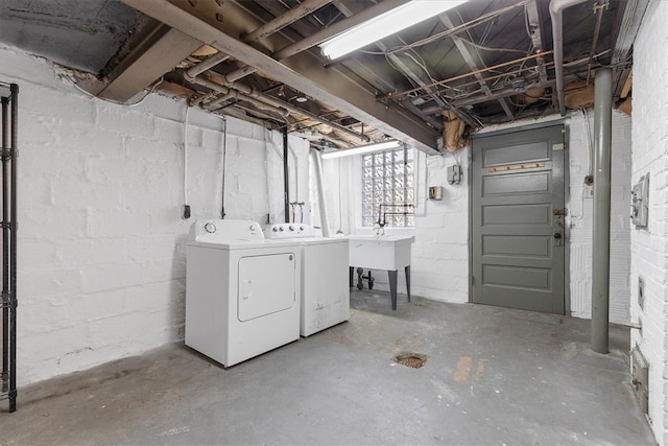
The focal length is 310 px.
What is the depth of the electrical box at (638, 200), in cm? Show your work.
Edges: (641, 176), (640, 228)
Actual span: about 29.1 cm
Span in pixels = sqrt((641 - 640)^2 + (228 - 176)^2) = 52 px
Depth = focal length * actual span / span in pixels = 310 * 29.1 / 52 = 173.5 cm
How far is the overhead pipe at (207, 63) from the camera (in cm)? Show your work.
Edges: (187, 75), (225, 54)
Actual span: about 30.4 cm
Span in pixels = sqrt((225 - 187)^2 + (75 - 54)^2) = 43 px
Depth = focal length * actual span / span in pixels = 310 * 30.4 / 43 = 219.2 cm
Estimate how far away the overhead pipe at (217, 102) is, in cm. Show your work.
Edges: (202, 108), (229, 94)
Actual span: about 27.7 cm
Span in pixels = sqrt((229 - 202)^2 + (108 - 94)^2) = 30 px
Depth = focal length * actual span / span in pixels = 310 * 27.7 / 30 = 286.2 cm
